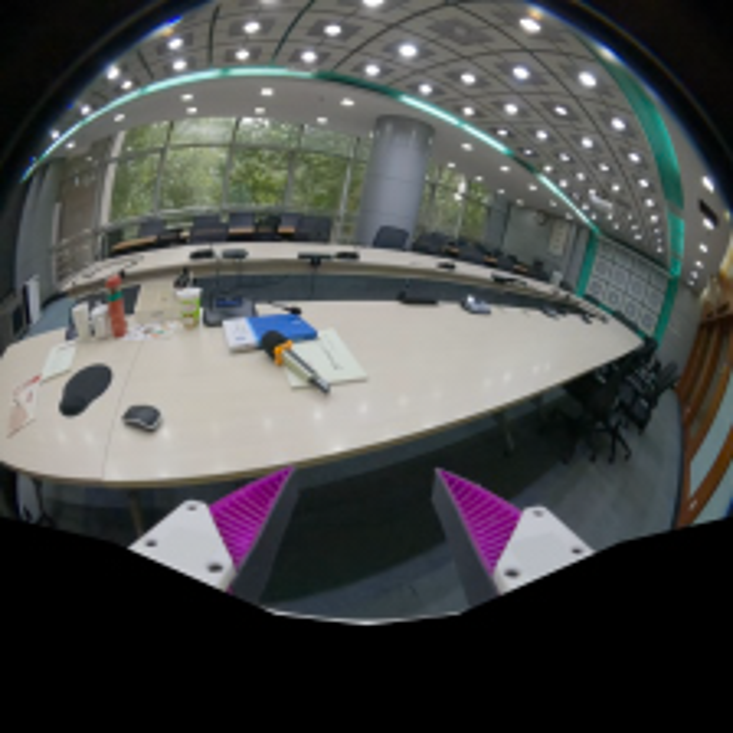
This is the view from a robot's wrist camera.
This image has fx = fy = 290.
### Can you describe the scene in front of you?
I'm in a large meeting room with long, light-topped tables, rows of dark chairs and many small ceiling lights. A microphone, some papers and a few containers are on the nearest table. Trees show through the big windows at the back.

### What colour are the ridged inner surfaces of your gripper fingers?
They are bright purple-magenta.

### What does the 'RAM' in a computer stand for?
Random access memory

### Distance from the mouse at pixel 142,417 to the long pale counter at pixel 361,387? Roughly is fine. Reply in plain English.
From the long pale counter at pixel 361,387 to the mouse at pixel 142,417 it is 55 cm.

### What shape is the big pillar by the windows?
A round cylinder

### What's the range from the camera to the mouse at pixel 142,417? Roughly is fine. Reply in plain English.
The camera depth at the mouse at pixel 142,417 is 47 cm.

